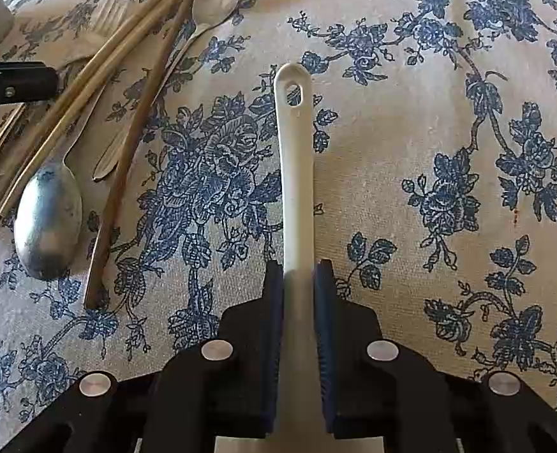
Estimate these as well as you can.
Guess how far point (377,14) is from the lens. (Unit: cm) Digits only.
18.1
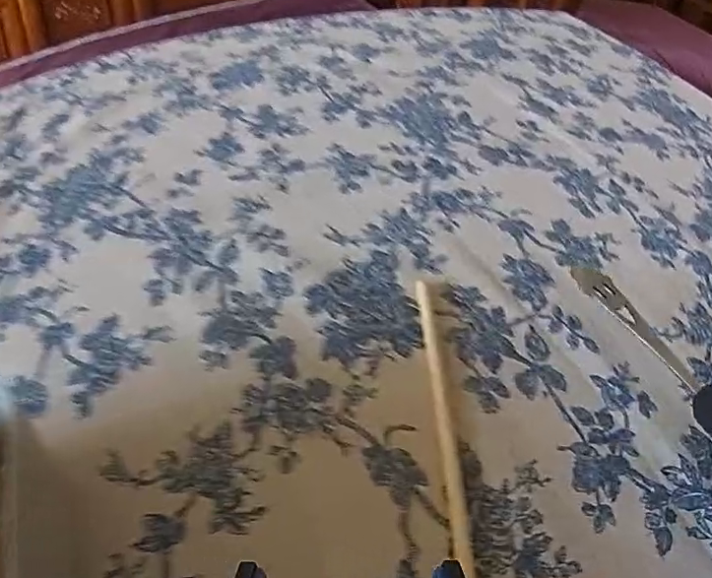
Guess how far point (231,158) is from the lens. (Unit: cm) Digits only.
36.9
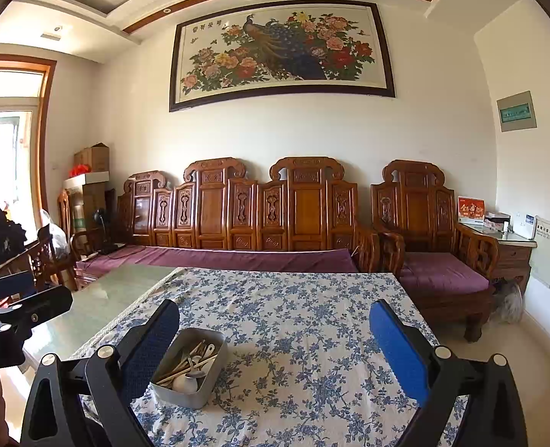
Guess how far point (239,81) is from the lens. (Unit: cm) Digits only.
159.1
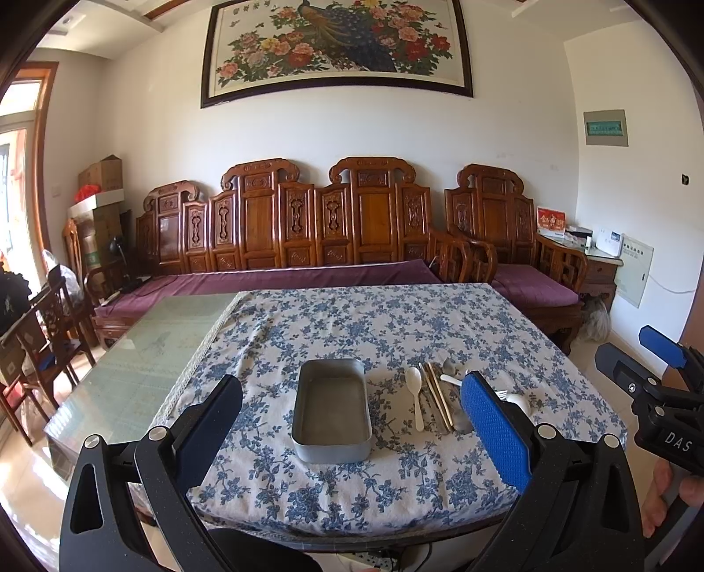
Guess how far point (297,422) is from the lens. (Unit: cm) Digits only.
41.4
